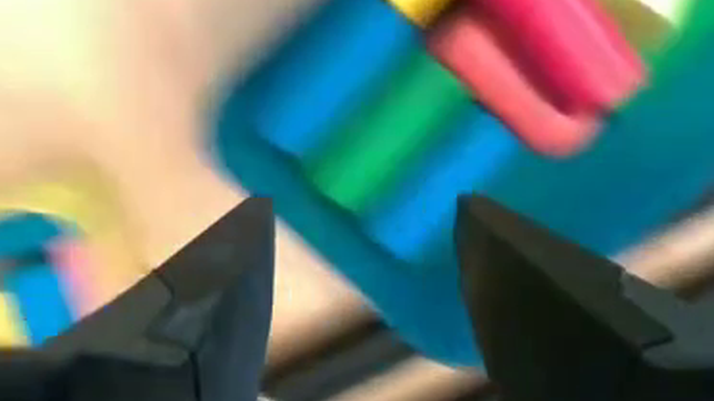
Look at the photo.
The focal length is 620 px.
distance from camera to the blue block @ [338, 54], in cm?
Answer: 21.0
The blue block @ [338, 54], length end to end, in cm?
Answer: 6.1
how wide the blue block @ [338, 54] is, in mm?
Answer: 34
